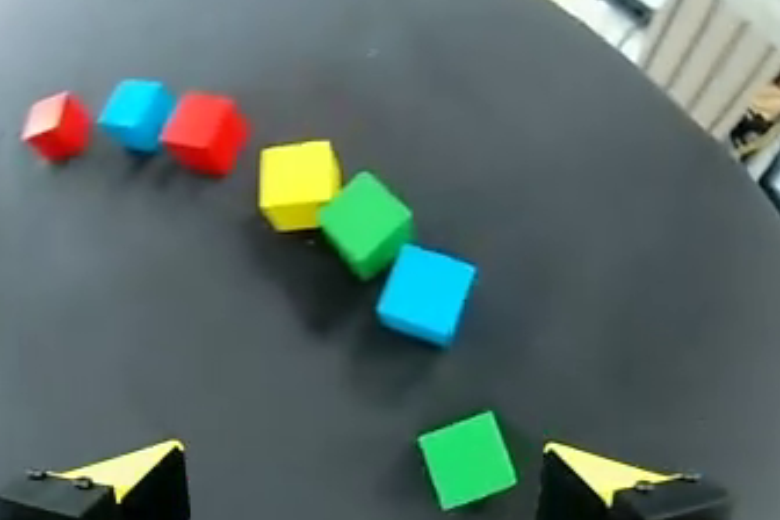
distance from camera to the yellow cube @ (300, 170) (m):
0.212
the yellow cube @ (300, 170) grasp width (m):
0.035
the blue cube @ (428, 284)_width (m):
0.031
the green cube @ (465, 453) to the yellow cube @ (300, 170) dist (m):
0.137
